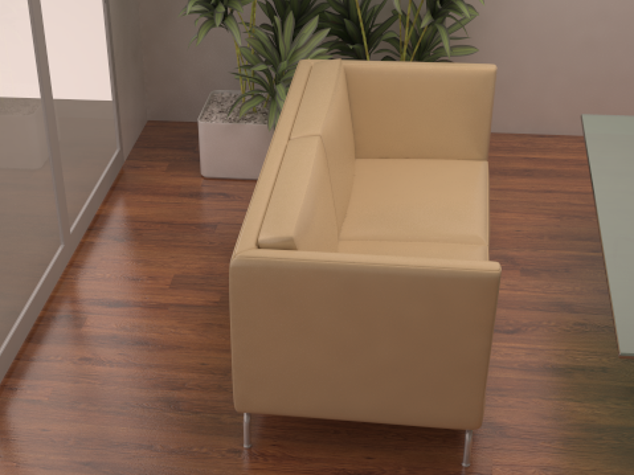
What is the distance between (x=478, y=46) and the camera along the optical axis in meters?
6.36

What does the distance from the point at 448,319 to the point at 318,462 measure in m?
0.74

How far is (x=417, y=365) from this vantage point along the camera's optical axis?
3919 mm

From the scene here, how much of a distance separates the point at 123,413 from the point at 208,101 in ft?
7.64

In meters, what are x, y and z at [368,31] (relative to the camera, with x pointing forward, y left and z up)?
(6.01, -0.25, 1.01)

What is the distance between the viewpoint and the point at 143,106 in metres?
6.65

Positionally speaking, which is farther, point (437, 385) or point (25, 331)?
point (25, 331)

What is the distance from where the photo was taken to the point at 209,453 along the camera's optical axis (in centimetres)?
416

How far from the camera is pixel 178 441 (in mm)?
4217

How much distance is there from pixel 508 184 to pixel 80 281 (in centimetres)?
222

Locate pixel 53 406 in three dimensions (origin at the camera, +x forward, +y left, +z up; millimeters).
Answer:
(4390, 1011, -646)

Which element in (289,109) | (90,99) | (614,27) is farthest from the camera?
(614,27)

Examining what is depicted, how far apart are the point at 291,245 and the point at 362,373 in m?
0.50

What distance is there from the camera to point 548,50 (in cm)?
633

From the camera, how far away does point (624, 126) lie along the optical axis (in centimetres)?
526

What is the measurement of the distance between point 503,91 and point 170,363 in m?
2.71

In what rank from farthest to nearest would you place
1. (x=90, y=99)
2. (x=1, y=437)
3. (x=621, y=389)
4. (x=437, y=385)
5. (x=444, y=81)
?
(x=90, y=99) > (x=444, y=81) > (x=621, y=389) > (x=1, y=437) > (x=437, y=385)

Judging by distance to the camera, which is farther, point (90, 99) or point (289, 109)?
point (90, 99)

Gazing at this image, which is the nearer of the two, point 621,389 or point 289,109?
point 621,389

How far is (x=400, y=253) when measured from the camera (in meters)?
4.59

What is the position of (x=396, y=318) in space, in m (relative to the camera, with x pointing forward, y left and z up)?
(3.84, -0.26, -0.26)

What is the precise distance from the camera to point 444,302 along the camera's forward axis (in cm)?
379

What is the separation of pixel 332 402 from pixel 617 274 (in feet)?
3.54
